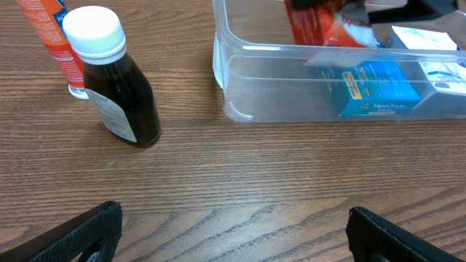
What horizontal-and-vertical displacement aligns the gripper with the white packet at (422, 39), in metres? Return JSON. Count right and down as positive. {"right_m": 0.224, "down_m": -0.048}
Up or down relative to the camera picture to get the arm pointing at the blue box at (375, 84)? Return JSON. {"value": "up"}
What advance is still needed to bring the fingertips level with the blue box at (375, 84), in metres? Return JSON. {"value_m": 0.144}
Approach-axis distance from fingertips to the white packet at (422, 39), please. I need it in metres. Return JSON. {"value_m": 0.228}
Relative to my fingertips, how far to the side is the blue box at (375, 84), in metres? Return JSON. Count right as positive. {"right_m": 0.131}
